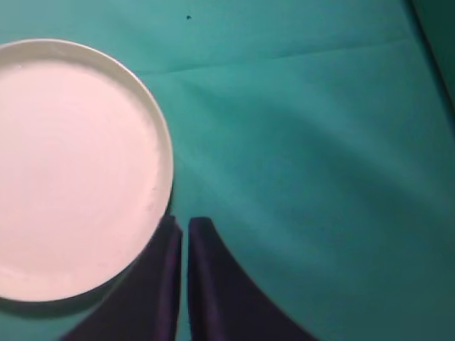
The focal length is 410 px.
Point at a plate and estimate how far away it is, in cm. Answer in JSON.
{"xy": [42, 168], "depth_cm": 31.6}
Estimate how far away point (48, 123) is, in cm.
32.3
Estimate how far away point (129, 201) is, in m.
0.310
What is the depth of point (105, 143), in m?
0.320
